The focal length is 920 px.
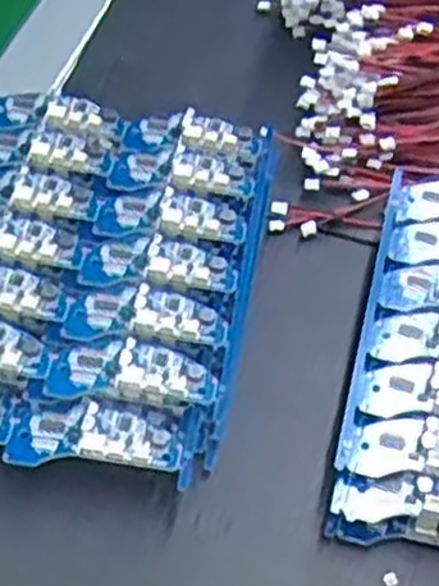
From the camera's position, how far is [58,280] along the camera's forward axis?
38.4 centimetres

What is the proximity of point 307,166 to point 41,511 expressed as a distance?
0.683 ft

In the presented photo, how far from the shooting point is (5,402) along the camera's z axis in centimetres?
36.4

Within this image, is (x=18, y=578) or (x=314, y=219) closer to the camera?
(x=18, y=578)

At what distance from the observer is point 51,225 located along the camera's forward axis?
398mm

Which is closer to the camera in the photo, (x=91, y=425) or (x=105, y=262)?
(x=91, y=425)

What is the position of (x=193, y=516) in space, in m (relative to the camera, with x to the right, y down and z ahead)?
(-0.010, 0.087, 0.364)

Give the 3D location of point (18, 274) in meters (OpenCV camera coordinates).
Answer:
(-0.082, -0.008, 0.382)

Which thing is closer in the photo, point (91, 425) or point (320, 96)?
point (91, 425)

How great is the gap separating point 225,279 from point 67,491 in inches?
4.18

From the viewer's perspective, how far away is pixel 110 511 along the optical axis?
0.366 meters

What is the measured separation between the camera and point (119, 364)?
1.166ft

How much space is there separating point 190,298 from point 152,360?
3.2 cm

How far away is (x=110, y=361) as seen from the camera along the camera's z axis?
361 millimetres

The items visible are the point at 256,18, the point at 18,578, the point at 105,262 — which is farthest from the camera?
the point at 256,18

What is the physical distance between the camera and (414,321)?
0.388m

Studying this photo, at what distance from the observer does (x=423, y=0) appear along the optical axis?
1.608 ft

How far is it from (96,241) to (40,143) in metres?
0.058

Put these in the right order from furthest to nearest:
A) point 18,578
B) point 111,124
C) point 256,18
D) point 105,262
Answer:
point 256,18 → point 111,124 → point 105,262 → point 18,578

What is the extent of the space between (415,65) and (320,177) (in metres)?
0.077

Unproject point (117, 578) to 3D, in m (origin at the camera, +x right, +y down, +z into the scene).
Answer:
(-0.038, 0.108, 0.353)

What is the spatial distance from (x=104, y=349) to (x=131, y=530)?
7.1cm

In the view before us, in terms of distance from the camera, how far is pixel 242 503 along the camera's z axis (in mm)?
365
